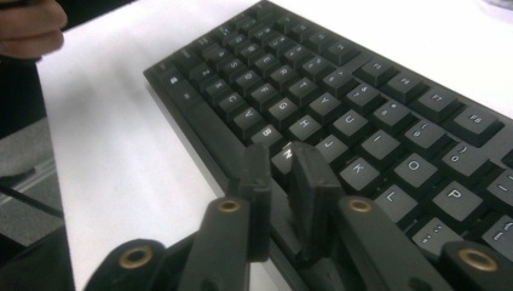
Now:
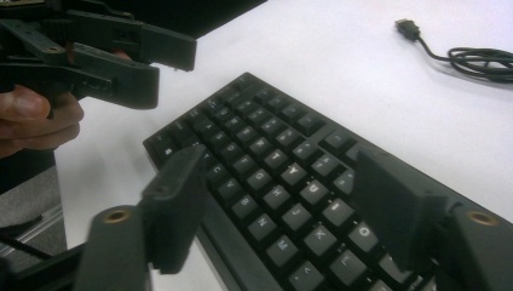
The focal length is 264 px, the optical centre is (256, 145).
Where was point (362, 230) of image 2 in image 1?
[411, 164]
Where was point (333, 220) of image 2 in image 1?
[374, 152]
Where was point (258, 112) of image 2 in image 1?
[279, 39]
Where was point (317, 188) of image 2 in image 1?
[354, 119]
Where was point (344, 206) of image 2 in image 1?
[387, 138]
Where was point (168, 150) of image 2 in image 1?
[173, 79]
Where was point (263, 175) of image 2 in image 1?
[287, 104]
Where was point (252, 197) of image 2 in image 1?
[275, 127]
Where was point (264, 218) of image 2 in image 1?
[290, 150]
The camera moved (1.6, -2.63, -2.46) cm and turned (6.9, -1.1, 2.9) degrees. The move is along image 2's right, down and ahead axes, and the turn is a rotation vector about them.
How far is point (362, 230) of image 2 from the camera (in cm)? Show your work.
Same point in image 1: (411, 164)
Lens distortion: small
Without the rotation = (411, 164) rotated by (-6.9, 1.1, -2.9) degrees = (422, 189)
Shift in x = 422 − 362 = 60 px
Pixels from centre = 422 − 256 = 166 px
Depth = (focal length × move right − pixels from centre × move ahead) ÷ shift = (264 × 1.6 − 166 × (-2.46)) ÷ 60 = (422.4 − (-408.36)) ÷ 60 = 830.76 ÷ 60 = 13.8 cm
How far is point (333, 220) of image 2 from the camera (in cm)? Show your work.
Same point in image 1: (374, 152)
Lens distortion: small
Without the rotation = (374, 152) rotated by (-6.9, 1.1, -2.9) degrees = (382, 178)
Shift in x = 382 − 333 = 49 px
Pixels from centre = 382 − 256 = 126 px
Depth = (focal length × move right − pixels from centre × move ahead) ÷ shift = (264 × 1.6 − 126 × (-2.46)) ÷ 49 = (422.4 − (-309.96)) ÷ 49 = 732.36 ÷ 49 = 14.9 cm
